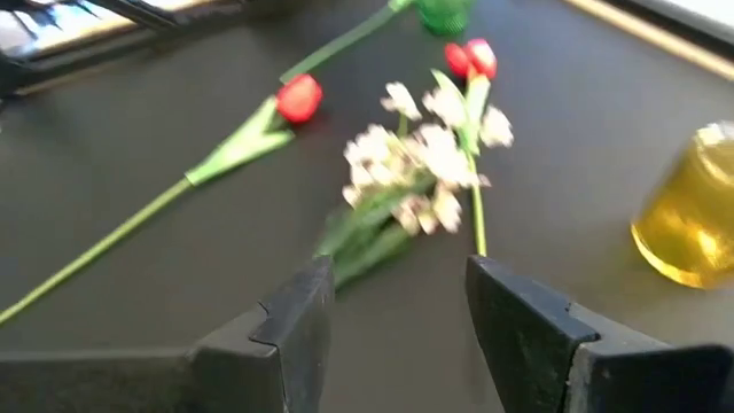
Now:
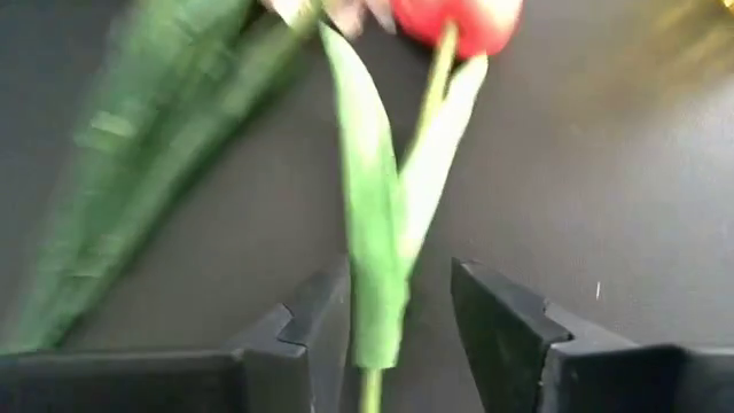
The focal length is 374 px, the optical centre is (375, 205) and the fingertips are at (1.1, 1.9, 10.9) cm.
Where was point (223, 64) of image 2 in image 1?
[369, 240]
